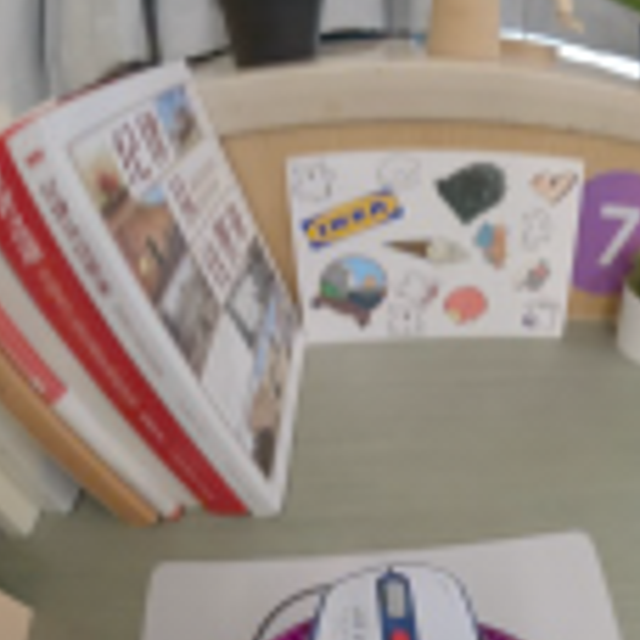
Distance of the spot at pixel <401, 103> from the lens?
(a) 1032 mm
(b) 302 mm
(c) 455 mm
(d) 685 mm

(b) 302 mm

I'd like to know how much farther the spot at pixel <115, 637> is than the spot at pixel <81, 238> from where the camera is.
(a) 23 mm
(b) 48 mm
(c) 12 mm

(b) 48 mm

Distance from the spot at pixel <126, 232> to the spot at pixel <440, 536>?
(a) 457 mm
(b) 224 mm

(b) 224 mm

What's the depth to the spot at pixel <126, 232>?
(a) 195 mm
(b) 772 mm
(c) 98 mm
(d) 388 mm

(a) 195 mm

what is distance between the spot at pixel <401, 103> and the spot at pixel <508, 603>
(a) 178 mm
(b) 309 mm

(b) 309 mm

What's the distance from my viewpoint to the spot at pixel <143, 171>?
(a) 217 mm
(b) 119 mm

(a) 217 mm

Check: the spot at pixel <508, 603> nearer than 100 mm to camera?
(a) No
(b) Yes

(a) No

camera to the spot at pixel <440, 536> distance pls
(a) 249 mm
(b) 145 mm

(a) 249 mm

